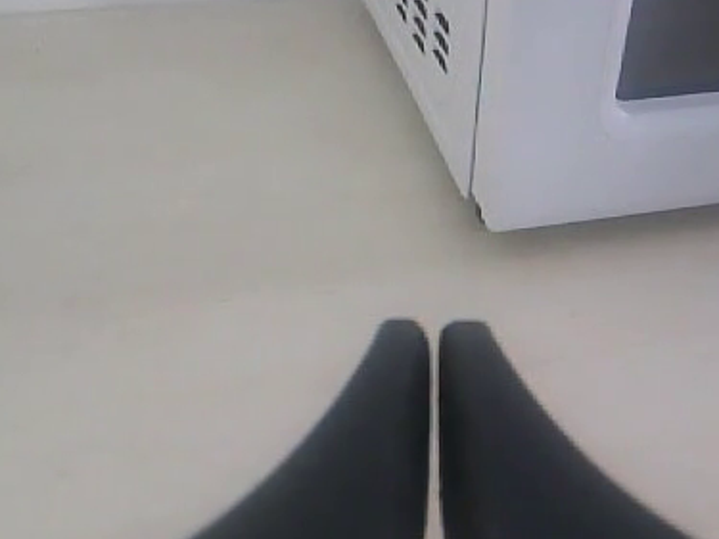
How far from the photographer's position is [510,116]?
1.252ft

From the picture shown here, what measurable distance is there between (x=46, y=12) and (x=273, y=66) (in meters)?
0.173

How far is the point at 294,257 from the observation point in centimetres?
43.7

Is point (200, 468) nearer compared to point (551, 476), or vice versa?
point (551, 476)

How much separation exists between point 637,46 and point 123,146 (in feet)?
0.909

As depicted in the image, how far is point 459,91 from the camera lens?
422 millimetres

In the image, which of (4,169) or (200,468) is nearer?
(200,468)

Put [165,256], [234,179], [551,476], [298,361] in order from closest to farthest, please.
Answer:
[551,476] < [298,361] < [165,256] < [234,179]

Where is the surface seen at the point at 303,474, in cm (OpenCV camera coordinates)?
(-0.4, 1.7, 8.2)

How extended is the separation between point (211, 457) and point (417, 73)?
239mm

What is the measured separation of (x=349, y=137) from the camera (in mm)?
519

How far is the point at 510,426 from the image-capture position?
0.087 metres

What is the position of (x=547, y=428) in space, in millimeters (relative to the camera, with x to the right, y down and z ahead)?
(17, 14, 87)

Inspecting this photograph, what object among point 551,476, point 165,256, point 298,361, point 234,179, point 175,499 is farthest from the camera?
point 234,179

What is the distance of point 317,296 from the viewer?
0.416 meters

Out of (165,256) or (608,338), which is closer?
(608,338)

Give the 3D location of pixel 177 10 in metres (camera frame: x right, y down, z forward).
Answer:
(-0.125, -0.179, 0.652)

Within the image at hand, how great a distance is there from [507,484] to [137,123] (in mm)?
484

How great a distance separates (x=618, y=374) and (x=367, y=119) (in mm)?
226

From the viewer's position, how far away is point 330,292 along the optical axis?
1.371 feet

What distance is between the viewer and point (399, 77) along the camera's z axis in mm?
576

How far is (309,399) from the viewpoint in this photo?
1.214 ft

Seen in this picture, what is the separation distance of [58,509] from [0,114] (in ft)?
0.929
